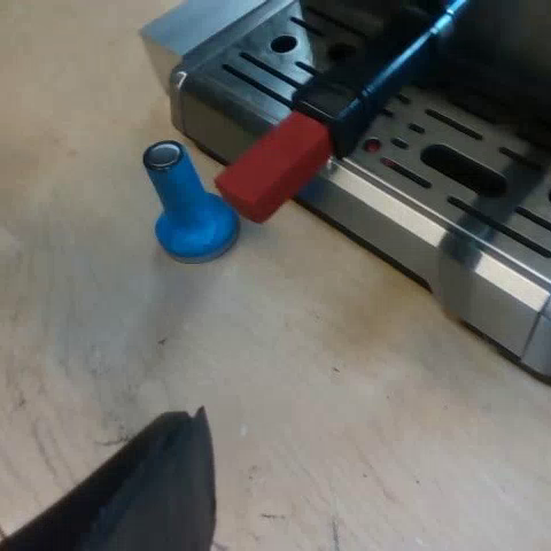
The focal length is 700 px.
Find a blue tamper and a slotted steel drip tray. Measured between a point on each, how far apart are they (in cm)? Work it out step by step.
Blue tamper: pixel (198, 224), depth ~ 43.0 cm
Slotted steel drip tray: pixel (524, 226), depth ~ 36.6 cm
Difference across the image ~ 18.6 cm
Depth difference = 43.0 - 36.6 = 6.4 cm
Straight-line distance = sqrt(difference across the image**2 + depth difference**2) = sqrt(18.6**2 + 6.4**2) = 19.7 cm
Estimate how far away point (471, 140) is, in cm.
40.8
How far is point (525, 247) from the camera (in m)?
0.36
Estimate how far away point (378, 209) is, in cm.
38.9
